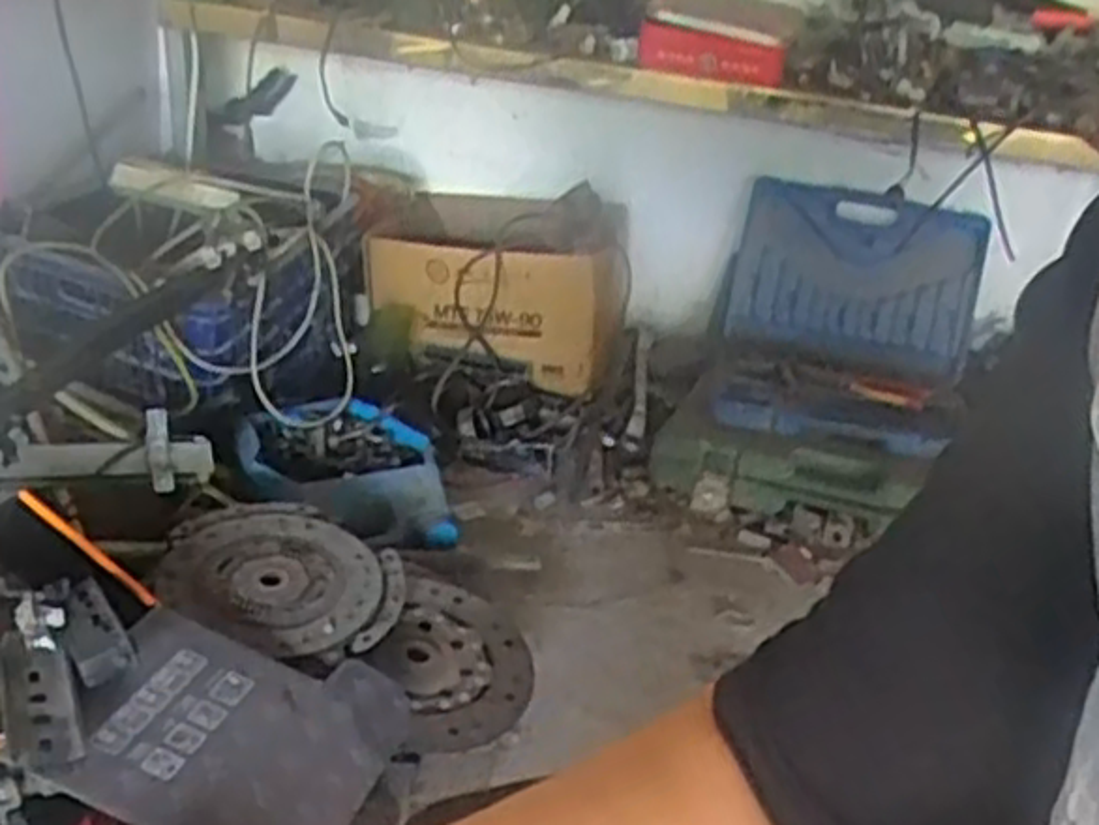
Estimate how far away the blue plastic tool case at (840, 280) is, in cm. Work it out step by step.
Opposite edges: (737, 253), (976, 303)
Actual size ≈ 39.1 cm
Apparent size = √((976 - 737)² + (303 - 253)²) = 244 px
Focal length ≈ 1170 px
Distance = focal length × actual size / apparent size = 1170 × 39.1 / 244 = 187.5 cm
